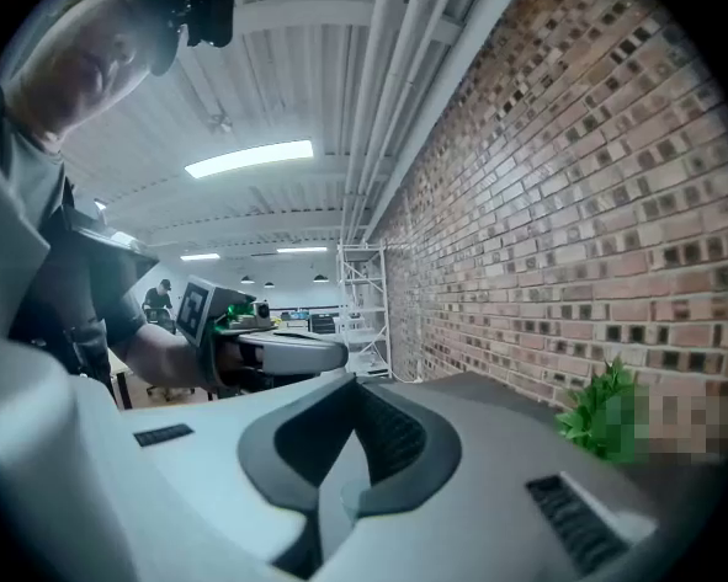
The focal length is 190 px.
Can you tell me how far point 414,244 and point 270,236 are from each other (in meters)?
3.51

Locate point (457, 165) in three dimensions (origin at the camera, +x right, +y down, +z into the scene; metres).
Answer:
(0.554, -0.718, 0.883)

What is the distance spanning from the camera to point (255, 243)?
383.1 centimetres

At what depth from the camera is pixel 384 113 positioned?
1008mm

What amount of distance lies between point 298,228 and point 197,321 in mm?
3631

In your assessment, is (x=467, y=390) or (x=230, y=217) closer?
(x=467, y=390)

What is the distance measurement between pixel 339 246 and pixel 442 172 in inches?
63.47

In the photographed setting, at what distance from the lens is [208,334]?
5.59 inches

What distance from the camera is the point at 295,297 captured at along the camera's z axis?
14.151 ft

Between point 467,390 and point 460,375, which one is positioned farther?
point 460,375

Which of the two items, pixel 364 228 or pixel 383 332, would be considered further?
pixel 364 228

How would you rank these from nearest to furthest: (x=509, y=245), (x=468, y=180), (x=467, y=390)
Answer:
(x=509, y=245), (x=467, y=390), (x=468, y=180)

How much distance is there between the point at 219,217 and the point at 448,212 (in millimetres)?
4153

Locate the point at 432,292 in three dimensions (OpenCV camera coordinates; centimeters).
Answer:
(51.8, 1.2, 135.5)

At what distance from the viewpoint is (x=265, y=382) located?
167mm

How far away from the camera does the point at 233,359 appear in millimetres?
156

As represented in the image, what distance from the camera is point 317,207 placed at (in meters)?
3.26

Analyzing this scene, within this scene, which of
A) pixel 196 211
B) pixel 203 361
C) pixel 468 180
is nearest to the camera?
pixel 203 361

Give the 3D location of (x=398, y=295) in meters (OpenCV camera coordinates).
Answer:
(0.398, 0.058, 2.128)

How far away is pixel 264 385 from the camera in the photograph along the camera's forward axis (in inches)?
6.59

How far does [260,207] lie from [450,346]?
364.1 cm

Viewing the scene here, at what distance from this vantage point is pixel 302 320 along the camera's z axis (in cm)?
425.4

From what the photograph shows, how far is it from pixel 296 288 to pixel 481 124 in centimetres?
438.0
